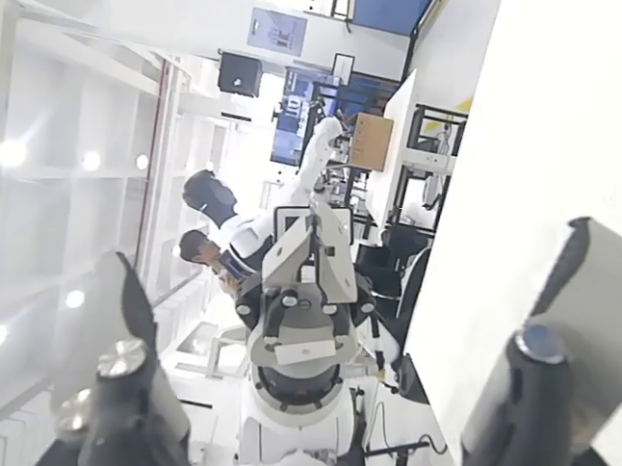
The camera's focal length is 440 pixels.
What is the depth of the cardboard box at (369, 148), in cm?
186.8
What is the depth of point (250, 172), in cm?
556.9
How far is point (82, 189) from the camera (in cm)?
422.3
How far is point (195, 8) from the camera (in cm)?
378.9
